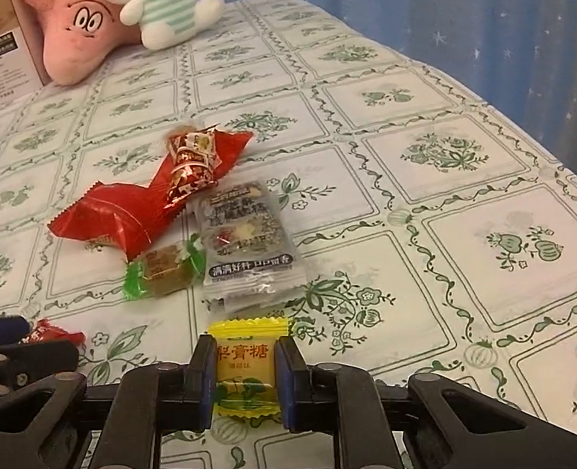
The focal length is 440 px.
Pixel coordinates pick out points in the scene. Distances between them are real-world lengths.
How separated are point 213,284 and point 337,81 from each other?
0.24m

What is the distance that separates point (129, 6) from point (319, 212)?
0.40 metres

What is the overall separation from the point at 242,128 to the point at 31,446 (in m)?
0.29

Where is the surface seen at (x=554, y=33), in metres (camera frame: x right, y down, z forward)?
(0.569, -0.417, 0.752)

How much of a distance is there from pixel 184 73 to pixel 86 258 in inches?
10.15

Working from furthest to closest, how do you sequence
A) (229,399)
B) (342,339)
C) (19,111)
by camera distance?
(19,111)
(342,339)
(229,399)

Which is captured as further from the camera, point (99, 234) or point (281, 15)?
point (281, 15)

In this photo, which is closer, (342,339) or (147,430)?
(147,430)

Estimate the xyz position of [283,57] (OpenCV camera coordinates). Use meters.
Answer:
(-0.002, -0.170, 0.411)

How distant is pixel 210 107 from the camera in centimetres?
35.6

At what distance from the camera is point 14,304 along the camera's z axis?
8.60 inches

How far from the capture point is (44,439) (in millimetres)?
59

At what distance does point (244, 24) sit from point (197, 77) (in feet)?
0.61

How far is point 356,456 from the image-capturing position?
6.3 cm

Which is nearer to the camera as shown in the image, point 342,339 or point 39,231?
point 342,339

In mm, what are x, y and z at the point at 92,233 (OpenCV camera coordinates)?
(-111, -1, 238)

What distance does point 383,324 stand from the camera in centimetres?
18.2

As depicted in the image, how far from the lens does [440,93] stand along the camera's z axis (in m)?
0.33

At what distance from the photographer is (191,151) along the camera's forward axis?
241mm

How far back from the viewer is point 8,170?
33.7 centimetres

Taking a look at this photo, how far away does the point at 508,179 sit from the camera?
0.783 ft

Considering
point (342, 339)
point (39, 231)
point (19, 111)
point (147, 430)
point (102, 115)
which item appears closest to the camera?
point (147, 430)

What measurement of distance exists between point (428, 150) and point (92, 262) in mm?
213
